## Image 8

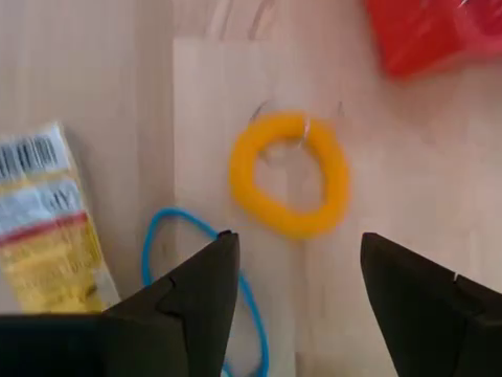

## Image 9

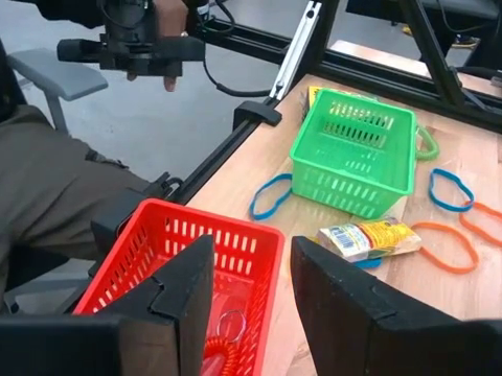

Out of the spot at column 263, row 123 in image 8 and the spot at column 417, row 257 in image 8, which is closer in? The spot at column 417, row 257 in image 8.
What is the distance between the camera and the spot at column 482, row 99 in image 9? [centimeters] 52.5 cm.
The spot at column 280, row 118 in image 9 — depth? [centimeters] 45.8 cm.
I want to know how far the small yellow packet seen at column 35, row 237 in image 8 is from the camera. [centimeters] 10.8 cm.
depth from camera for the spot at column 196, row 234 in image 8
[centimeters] 13.2 cm.
